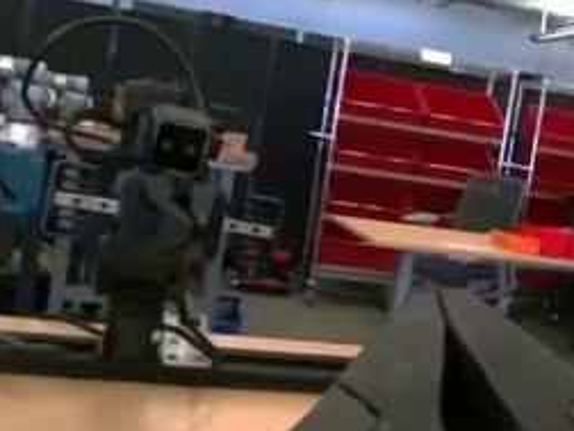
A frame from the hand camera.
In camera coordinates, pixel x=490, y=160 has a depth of 4.275 m.
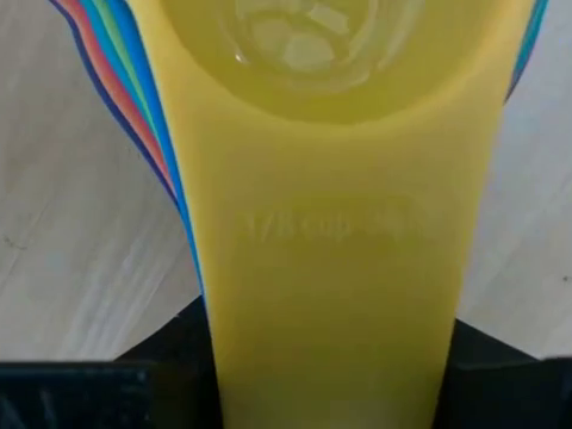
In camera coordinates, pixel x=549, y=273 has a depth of 0.137 m.
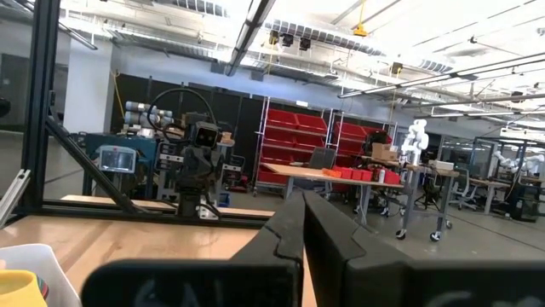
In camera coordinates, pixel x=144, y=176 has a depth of 2.833 m.
